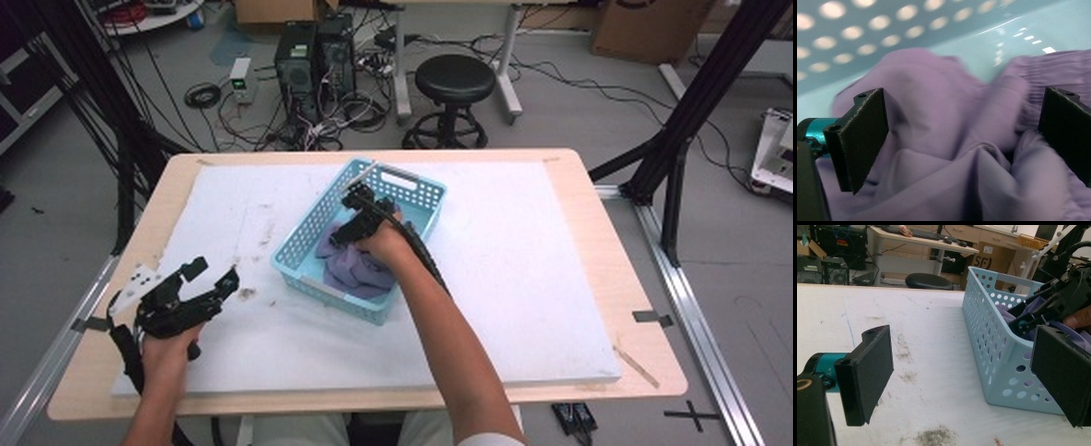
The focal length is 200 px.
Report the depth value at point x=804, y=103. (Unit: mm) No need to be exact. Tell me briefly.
Maybe 138 millimetres.
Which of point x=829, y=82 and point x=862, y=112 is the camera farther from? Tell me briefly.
Point x=829, y=82 is deeper.
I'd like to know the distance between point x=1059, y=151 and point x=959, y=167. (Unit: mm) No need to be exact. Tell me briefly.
It comes to 46 millimetres.
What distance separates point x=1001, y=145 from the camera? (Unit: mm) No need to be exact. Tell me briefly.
Point x=1001, y=145 sits about 104 millimetres away.
